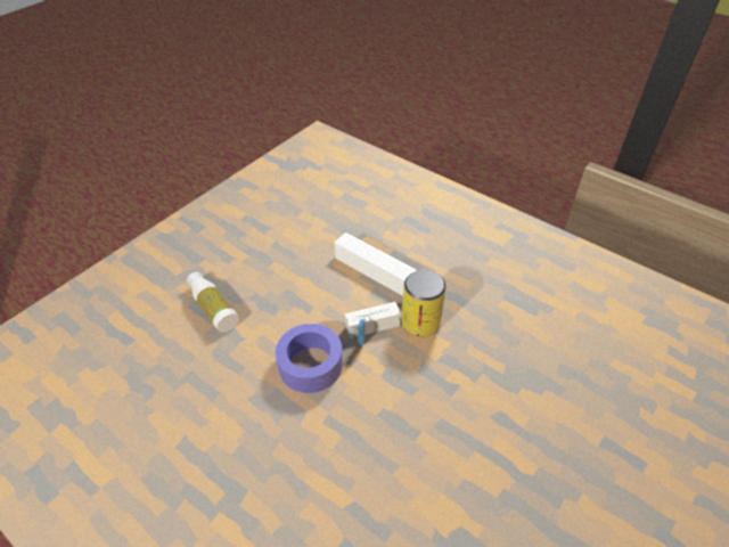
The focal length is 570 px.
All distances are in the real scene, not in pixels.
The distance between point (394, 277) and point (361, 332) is 14.9 centimetres.
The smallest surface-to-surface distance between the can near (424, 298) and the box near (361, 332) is 7.7 centimetres.
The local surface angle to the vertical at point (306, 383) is 1 degree.
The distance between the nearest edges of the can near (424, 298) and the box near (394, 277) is 2.4 centimetres.
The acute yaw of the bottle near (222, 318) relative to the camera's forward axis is 37 degrees.
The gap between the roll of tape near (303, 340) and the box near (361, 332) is 3.8 centimetres.
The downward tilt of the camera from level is 47 degrees.
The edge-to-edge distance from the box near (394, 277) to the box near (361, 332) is 13.0 centimetres.
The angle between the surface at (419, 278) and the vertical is 90 degrees.
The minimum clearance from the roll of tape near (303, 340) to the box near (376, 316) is 3.4 centimetres.
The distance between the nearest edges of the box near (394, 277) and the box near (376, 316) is 4.9 centimetres.
